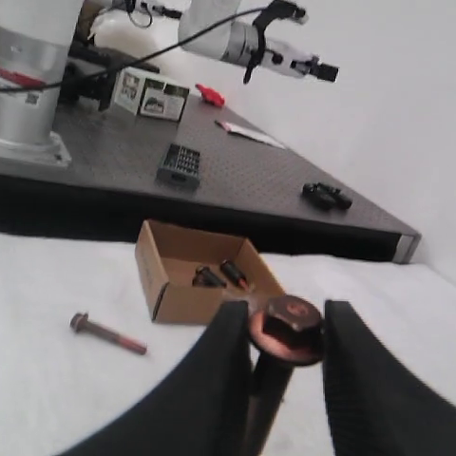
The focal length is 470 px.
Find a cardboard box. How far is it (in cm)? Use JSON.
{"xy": [147, 94], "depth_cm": 113.8}
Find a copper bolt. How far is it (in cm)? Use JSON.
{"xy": [80, 323], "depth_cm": 43.4}
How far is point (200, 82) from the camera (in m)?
2.156
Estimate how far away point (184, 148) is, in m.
0.919
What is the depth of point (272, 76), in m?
1.662
